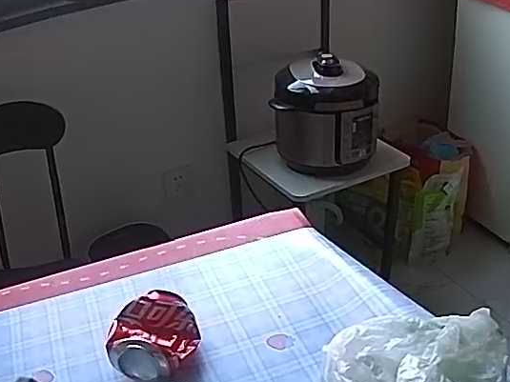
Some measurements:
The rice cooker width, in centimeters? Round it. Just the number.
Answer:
26
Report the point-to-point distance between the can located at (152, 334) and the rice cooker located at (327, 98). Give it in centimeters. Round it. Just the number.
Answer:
92
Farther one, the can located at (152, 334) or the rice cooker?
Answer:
rice cooker
